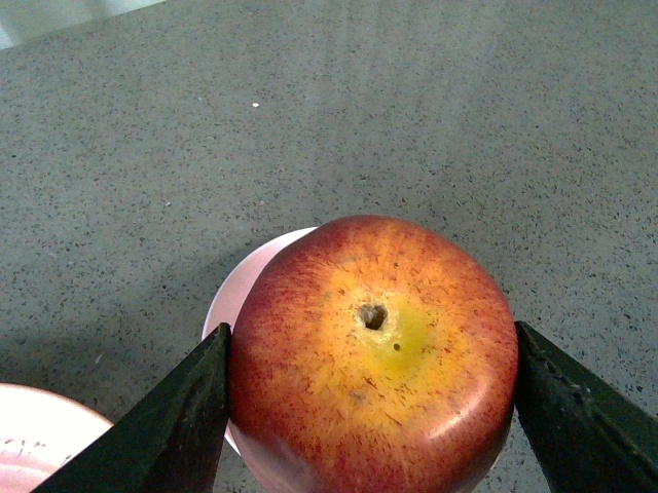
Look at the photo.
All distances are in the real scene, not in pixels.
Input: So how far is point <142, 391> from point <244, 264>?
Output: about 83 mm
Input: What's the depth to point <598, 112>?
Output: about 343 mm
Input: So which is further, point <142, 391> or point <325, 201>?
Output: point <325, 201>
Input: Estimate the camera's range to point <459, 335>.
Output: about 83 mm
Input: Does point <244, 264> lie beyond 420 mm of the camera?
Output: no
